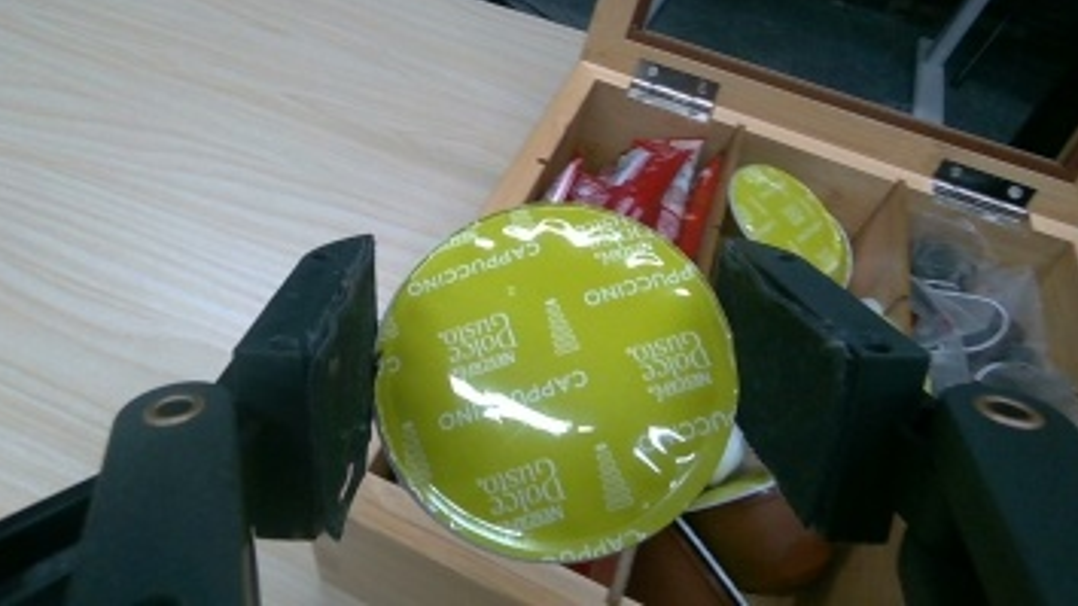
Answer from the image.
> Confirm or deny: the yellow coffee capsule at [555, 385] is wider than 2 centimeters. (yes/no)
Yes
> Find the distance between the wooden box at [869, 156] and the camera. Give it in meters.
Looks like 0.29 meters.
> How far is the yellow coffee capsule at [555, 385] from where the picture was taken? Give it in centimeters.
That's 8 centimeters.
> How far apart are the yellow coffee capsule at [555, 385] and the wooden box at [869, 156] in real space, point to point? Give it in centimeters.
That's roughly 27 centimeters.
